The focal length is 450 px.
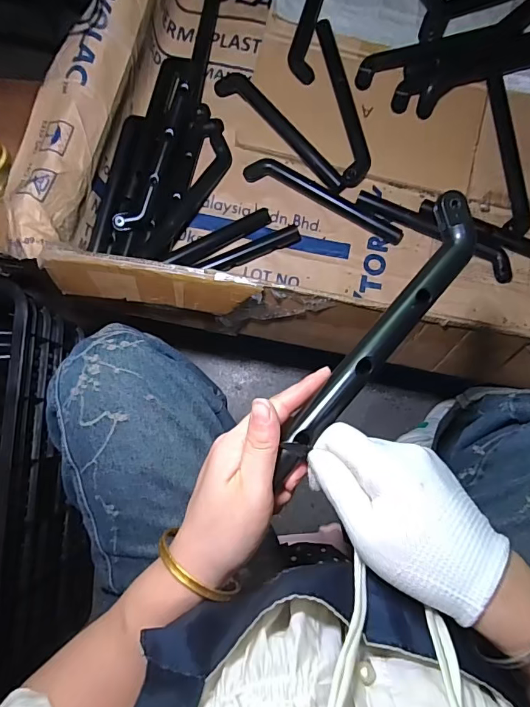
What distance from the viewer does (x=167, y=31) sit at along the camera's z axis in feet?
2.235

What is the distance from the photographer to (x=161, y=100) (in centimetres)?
64.6

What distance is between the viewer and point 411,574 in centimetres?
24.6

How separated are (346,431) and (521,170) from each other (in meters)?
0.587

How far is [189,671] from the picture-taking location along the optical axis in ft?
0.697

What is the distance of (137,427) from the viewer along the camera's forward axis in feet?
1.396

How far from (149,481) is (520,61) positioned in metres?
0.758

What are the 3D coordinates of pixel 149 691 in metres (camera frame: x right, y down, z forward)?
(-0.049, 0.144, 0.193)

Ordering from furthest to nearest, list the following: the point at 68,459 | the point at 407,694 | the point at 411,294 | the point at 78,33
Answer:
the point at 78,33 > the point at 68,459 > the point at 411,294 > the point at 407,694

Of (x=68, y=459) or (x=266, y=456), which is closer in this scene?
(x=266, y=456)

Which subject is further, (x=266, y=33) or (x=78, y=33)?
(x=266, y=33)

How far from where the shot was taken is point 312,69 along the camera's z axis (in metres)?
0.665

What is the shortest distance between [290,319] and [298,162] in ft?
0.858

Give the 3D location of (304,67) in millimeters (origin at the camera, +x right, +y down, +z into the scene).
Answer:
(58, -420, 663)

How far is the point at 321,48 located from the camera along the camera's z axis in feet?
2.180

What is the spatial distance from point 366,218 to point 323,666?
22.39 inches

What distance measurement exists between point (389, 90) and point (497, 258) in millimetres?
294

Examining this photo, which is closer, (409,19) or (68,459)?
(68,459)

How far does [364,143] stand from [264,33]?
0.737 feet

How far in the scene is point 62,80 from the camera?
21.20 inches

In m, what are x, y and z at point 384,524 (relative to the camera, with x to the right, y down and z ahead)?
(0.068, 0.096, 0.256)

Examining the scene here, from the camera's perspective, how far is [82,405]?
418 mm

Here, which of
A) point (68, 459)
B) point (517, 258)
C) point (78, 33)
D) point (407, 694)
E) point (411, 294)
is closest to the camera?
point (407, 694)
